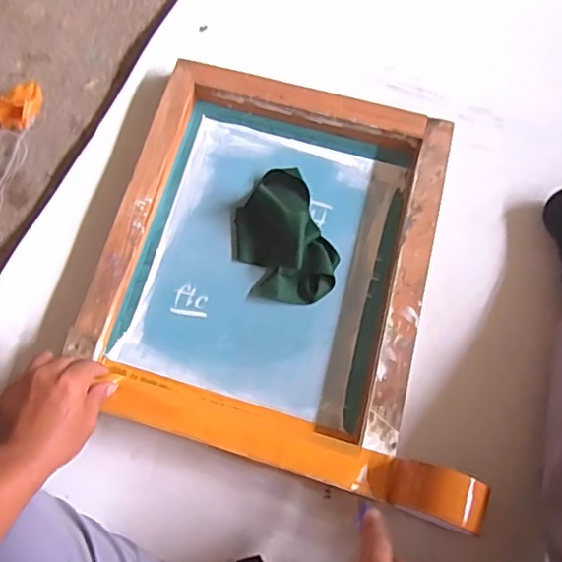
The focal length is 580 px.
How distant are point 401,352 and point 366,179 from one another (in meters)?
0.236

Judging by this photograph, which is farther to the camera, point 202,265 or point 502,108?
point 502,108

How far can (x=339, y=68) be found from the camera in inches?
33.30

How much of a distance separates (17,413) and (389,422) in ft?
1.240

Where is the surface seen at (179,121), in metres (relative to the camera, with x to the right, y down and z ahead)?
(-0.132, -0.206, 0.731)

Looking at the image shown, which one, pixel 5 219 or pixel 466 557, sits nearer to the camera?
pixel 466 557

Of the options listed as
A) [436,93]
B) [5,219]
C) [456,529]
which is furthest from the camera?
[436,93]

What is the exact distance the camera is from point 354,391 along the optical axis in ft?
2.237

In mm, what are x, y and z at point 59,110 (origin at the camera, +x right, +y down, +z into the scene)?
(-311, -239, 769)

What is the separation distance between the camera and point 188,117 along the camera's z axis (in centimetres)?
76.4

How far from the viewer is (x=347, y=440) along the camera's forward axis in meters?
0.656

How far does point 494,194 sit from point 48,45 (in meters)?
0.651

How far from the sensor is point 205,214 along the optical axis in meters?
0.733

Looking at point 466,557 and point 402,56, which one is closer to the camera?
point 466,557

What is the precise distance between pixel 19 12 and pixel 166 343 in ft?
1.817

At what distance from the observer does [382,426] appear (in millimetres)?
637

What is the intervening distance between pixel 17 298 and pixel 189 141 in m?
0.303

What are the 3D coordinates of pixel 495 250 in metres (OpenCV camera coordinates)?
(0.257, -0.039, 0.762)

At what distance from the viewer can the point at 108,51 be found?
0.808 m

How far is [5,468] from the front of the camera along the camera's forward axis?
0.477 m

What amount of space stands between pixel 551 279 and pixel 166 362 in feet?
1.487

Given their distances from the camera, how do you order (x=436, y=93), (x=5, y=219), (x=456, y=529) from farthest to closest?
(x=436, y=93)
(x=5, y=219)
(x=456, y=529)

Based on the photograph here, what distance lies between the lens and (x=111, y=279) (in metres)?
0.656
